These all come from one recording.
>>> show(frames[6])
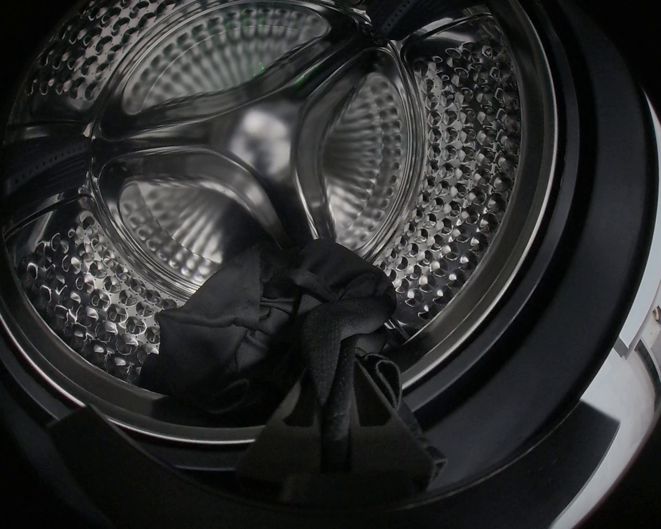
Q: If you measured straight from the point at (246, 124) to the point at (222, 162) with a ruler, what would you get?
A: 5.2 cm
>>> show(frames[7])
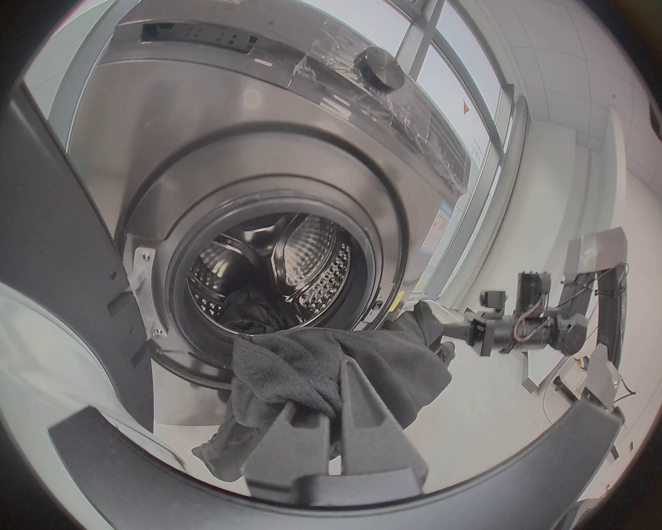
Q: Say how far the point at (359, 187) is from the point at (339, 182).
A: 3.0 cm
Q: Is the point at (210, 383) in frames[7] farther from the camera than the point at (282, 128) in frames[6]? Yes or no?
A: Yes
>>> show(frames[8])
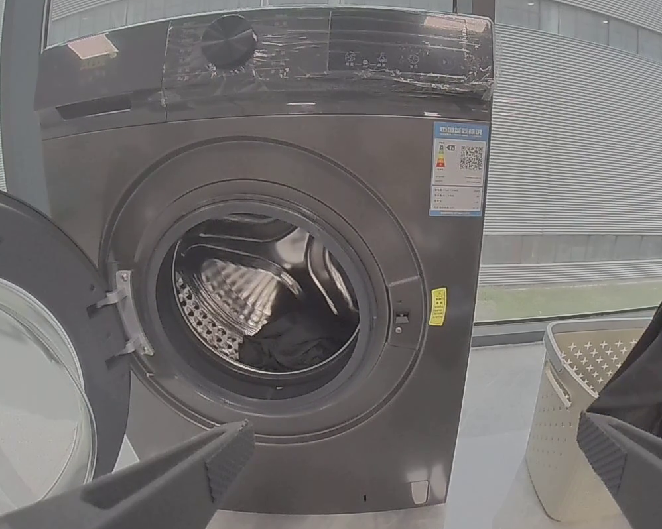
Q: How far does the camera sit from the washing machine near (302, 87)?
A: 34.9 cm
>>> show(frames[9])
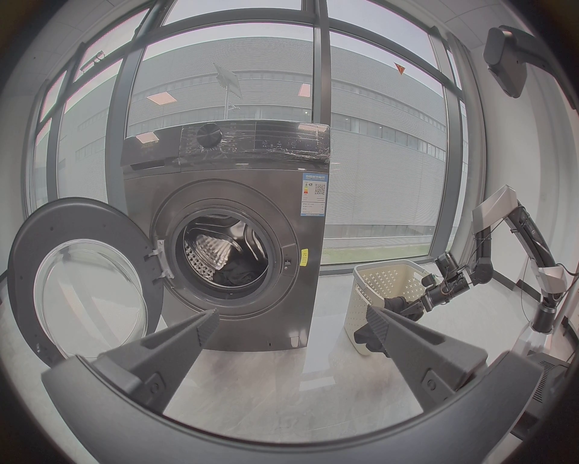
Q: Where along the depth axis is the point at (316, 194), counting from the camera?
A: 39.4 cm
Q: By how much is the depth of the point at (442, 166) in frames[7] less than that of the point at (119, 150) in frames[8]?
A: 15.1 cm
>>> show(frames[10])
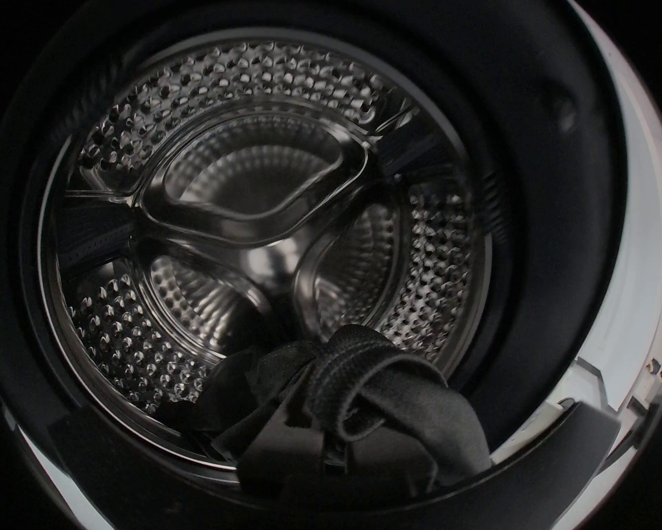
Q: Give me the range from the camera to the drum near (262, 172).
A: 25.0 cm
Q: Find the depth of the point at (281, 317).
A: 28.0 cm
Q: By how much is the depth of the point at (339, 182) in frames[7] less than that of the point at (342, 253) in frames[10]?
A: 11.8 cm
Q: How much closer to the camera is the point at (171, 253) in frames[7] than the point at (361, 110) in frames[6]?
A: 5.4 cm
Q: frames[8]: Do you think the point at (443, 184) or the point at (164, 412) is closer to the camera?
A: The point at (443, 184)
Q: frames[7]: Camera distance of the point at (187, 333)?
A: 19.8 cm
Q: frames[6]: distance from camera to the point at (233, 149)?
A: 16.7 cm
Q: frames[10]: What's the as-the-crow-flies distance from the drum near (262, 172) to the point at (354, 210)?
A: 16.0 cm
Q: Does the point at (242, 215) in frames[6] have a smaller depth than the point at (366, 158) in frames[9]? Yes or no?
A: Yes
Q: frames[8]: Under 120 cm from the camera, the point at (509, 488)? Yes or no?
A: Yes
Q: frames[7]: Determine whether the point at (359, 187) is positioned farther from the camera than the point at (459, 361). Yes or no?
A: No
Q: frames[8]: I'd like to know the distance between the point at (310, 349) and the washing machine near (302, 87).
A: 43.7 cm
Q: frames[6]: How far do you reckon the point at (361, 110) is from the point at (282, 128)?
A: 12.5 cm
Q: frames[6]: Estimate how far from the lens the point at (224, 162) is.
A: 17.2 cm
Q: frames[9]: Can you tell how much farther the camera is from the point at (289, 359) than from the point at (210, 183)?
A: 20.3 cm
